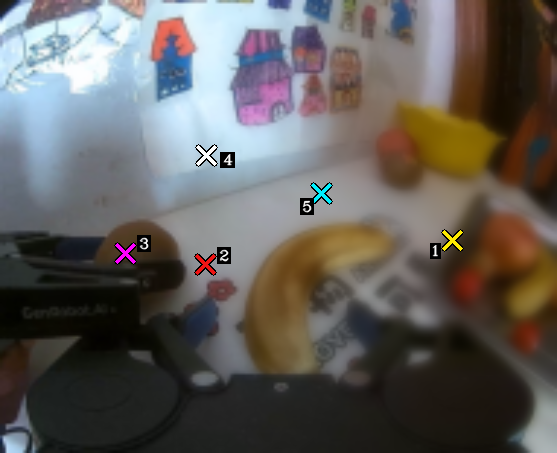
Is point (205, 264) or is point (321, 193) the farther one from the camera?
My answer is point (321, 193).
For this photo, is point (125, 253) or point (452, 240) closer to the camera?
Should be point (125, 253).
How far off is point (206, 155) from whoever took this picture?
It's about 242 mm away.
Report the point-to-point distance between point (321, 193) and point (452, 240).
160 mm
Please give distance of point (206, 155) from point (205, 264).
Just about 112 mm.
